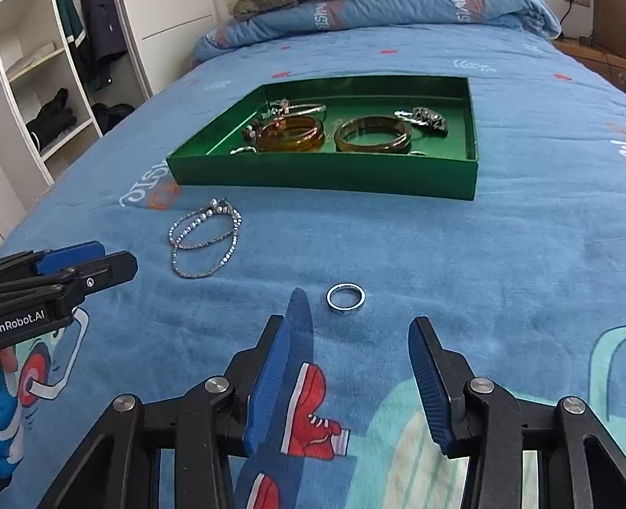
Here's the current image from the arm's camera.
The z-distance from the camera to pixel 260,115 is 40.3 centimeters.
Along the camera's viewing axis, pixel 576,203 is 18.7 centimeters out.
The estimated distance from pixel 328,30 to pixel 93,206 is 112.7 centimeters.
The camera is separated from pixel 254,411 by 7.0 centimeters.
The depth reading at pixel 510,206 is 20.2 centimeters.
